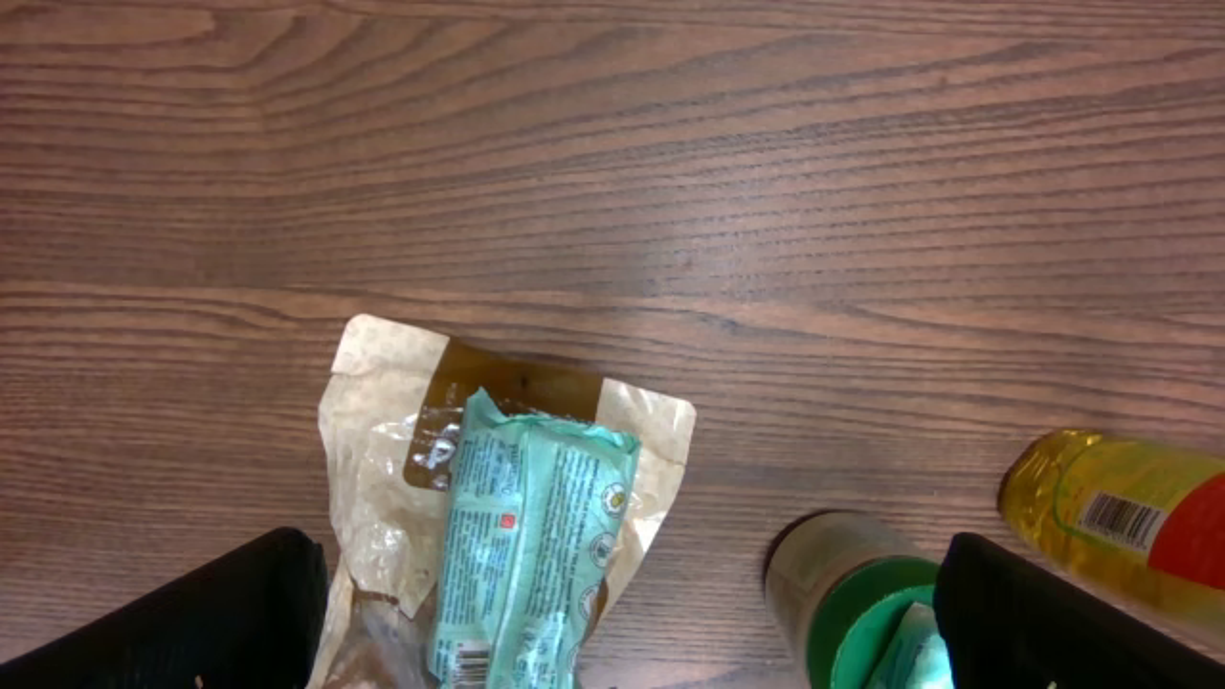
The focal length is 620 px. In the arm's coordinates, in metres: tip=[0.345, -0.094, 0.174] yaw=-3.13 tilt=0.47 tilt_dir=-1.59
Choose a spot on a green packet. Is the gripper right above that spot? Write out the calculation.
Green packet: pixel (542, 467)
Where the gripper would land: (604, 433)
Offset right in the image ≈ -0.023 m
Offset up in the image ≈ -0.013 m
Image right, in the arm's axes = (cos(yaw), sin(yaw)) = (cos(-3.13), sin(-3.13)) = (-1.000, -0.012)
Image up, in the arm's axes = (-sin(yaw), cos(yaw)) = (0.012, -1.000)
Move = offset right × image right + offset up × image up = -0.023 × (-1.000, -0.012) + (-0.013) × (0.012, -1.000) = (0.023, 0.013) m
Goal = tip + move = (0.345, -0.094) + (0.023, 0.013) = (0.368, -0.081) m
Distance to move = √(0.023² + 0.013²) = 0.026 m
Lined up (within 0.02 m)? 0.026 ≥ 0.02, so no
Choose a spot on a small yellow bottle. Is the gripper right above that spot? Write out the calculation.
Small yellow bottle: pixel (1113, 500)
Where the gripper would land: (604, 433)
Offset right in the image ≈ 0.183 m
Offset up in the image ≈ -0.019 m
Image right, in the arm's axes = (cos(yaw), sin(yaw)) = (cos(-3.13), sin(-3.13)) = (-1.000, -0.012)
Image up, in the arm's axes = (-sin(yaw), cos(yaw)) = (0.012, -1.000)
Move = offset right × image right + offset up × image up = 0.183 × (-1.000, -0.012) + (-0.019) × (0.012, -1.000) = (-0.183, 0.017) m
Goal = tip + move = (0.345, -0.094) + (-0.183, 0.017) = (0.162, -0.077) m
Distance to move = √((-0.183)² + 0.017²) = 0.184 m
Lined up (within 0.02 m)? 0.184 ≥ 0.02, so no
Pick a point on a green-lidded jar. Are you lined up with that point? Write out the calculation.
Green-lidded jar: pixel (848, 573)
Where the gripper would land: (604, 433)
Offset right in the image ≈ 0.086 m
Offset up in the image ≈ -0.044 m
Image right, in the arm's axes = (cos(yaw), sin(yaw)) = (cos(-3.13), sin(-3.13)) = (-1.000, -0.012)
Image up, in the arm's axes = (-sin(yaw), cos(yaw)) = (0.012, -1.000)
Move = offset right × image right + offset up × image up = 0.086 × (-1.000, -0.012) + (-0.044) × (0.012, -1.000) = (-0.087, 0.043) m
Goal = tip + move = (0.345, -0.094) + (-0.087, 0.043) = (0.258, -0.051) m
Distance to move = √((-0.087)² + 0.043²) = 0.097 m
Lined up (within 0.02 m)? 0.097 ≥ 0.02, so no
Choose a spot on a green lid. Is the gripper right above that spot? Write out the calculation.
Green lid: pixel (862, 611)
Where the gripper would land: (604, 433)
Offset right in the image ≈ 0.081 m
Offset up in the image ≈ -0.048 m
Image right, in the arm's axes = (cos(yaw), sin(yaw)) = (cos(-3.13), sin(-3.13)) = (-1.000, -0.012)
Image up, in the arm's axes = (-sin(yaw), cos(yaw)) = (0.012, -1.000)
Move = offset right × image right + offset up × image up = 0.081 × (-1.000, -0.012) + (-0.048) × (0.012, -1.000) = (-0.082, 0.047) m
Goal = tip + move = (0.345, -0.094) + (-0.082, 0.047) = (0.263, -0.047) m
Distance to move = √((-0.082)² + 0.047²) = 0.095 m
Lined up (within 0.02 m)? 0.095 ≥ 0.02, so no
